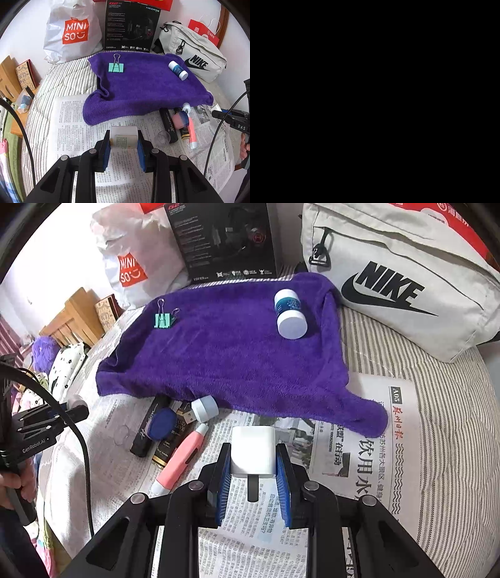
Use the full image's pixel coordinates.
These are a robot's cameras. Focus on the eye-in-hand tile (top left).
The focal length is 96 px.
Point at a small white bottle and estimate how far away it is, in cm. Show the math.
Location: (123, 136)
Edge pixels: (109, 137), (138, 137)
Apparent size = 138 - 109 = 29 px
True size ≈ 3.0 cm
Depth = focal length * true size / apparent size = 96 * 3.0 / 29 = 9.9 cm
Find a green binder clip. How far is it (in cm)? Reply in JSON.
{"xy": [116, 67], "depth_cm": 25.2}
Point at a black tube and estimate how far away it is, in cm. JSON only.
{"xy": [168, 125], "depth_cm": 17.8}
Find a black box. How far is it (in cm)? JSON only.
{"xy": [131, 26], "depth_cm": 27.0}
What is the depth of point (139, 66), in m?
0.290
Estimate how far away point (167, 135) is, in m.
0.171
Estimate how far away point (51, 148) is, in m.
0.134
